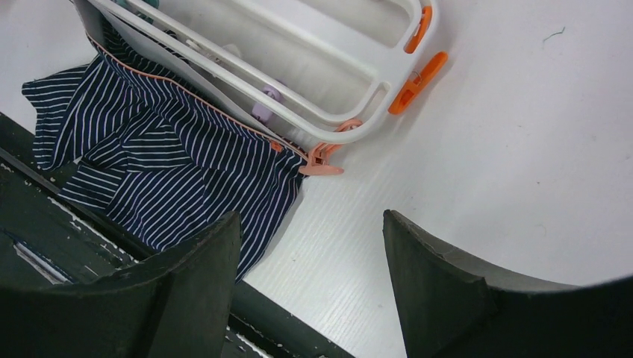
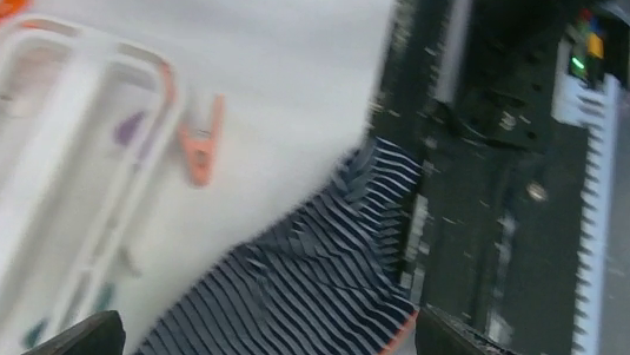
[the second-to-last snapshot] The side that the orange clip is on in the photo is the right.
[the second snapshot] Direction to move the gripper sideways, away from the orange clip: right.
